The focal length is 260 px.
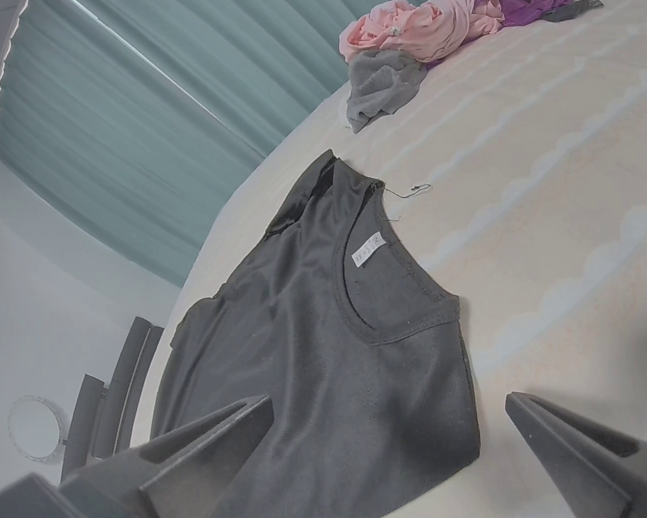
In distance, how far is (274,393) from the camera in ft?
0.667

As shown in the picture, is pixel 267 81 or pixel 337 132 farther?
pixel 267 81

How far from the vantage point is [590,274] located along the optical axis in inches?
3.09

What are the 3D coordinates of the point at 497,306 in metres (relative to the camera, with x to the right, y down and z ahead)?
(0.088, 0.024, 0.111)

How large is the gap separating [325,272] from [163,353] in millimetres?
758

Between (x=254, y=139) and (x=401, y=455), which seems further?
(x=254, y=139)

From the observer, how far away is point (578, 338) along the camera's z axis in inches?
2.82

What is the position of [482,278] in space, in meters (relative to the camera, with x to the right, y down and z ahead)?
(0.089, 0.010, 0.126)

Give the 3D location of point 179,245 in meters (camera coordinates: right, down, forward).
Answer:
(-1.279, -0.127, 2.200)

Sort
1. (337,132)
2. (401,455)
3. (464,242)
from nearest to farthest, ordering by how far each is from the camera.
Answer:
(401,455) < (464,242) < (337,132)

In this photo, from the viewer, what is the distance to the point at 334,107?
0.780 metres

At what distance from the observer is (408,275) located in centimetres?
17.0

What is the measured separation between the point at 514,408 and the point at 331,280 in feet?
0.588

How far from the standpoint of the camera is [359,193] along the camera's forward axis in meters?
0.276

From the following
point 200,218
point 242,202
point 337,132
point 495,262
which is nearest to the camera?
point 495,262

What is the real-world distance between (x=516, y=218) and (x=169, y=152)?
204.6cm

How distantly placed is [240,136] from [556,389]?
6.067ft

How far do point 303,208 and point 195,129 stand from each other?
1.614 metres

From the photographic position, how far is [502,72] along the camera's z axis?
21.9 cm

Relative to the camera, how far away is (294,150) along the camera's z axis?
2.591 feet

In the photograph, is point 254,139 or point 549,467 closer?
point 549,467

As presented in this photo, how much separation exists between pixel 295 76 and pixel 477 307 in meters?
1.655

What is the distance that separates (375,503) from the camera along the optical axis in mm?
97
